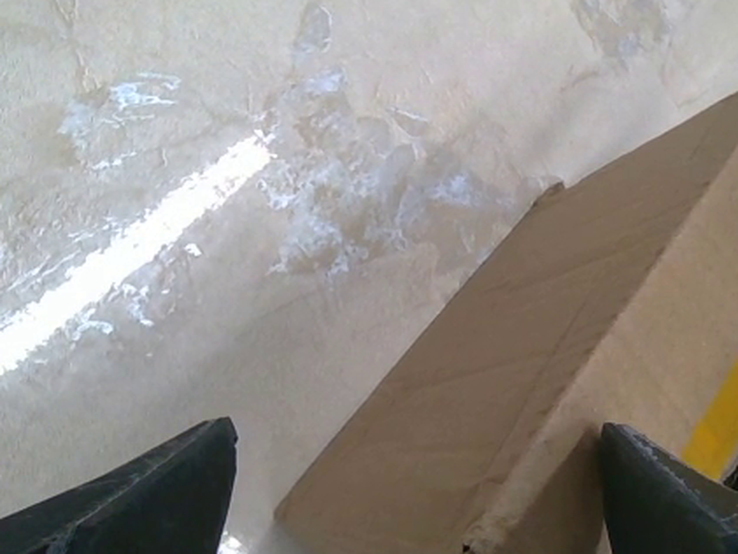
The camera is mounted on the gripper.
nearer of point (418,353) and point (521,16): point (418,353)
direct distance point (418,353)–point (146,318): 99 millimeters
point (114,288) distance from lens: 239 millimeters
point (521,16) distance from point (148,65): 191 millimeters
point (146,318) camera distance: 241 millimeters
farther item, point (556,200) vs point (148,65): point (556,200)
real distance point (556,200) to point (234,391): 160 millimeters
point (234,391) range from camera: 248 millimeters
